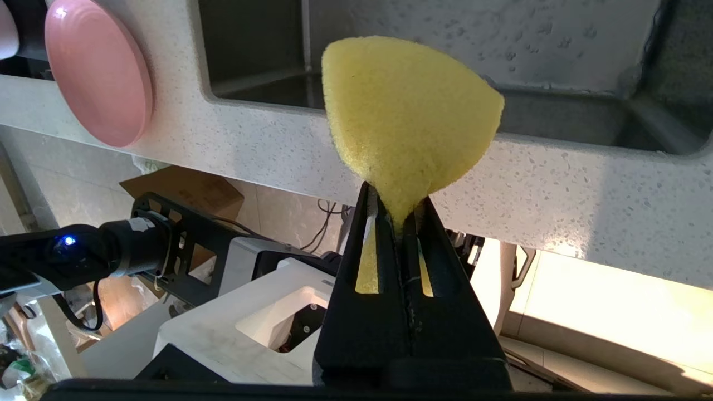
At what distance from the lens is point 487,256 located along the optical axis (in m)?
1.044

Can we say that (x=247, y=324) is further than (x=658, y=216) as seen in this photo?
Yes

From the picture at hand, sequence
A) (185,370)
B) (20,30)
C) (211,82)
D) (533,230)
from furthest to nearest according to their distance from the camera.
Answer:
(20,30) > (211,82) > (533,230) > (185,370)

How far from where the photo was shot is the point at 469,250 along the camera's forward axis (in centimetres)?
113.5

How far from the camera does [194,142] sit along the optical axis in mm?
487

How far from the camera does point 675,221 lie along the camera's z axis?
0.915ft

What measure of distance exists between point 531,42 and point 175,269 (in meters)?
0.623

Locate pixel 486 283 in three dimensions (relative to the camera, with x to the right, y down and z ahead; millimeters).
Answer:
(379, 243, 1066)

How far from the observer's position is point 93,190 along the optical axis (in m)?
2.213

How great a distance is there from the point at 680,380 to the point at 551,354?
0.361 metres

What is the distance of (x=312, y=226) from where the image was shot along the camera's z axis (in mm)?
1573

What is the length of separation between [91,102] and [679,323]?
1568mm

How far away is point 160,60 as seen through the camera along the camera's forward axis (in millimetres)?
458

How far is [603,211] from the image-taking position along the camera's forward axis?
0.300 m

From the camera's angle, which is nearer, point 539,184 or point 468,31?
point 539,184

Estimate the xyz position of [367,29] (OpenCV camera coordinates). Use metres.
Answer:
(0.015, -0.255, 0.536)

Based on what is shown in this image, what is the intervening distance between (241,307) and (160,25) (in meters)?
0.349

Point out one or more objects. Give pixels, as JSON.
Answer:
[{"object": "yellow foam", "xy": [409, 116]}]
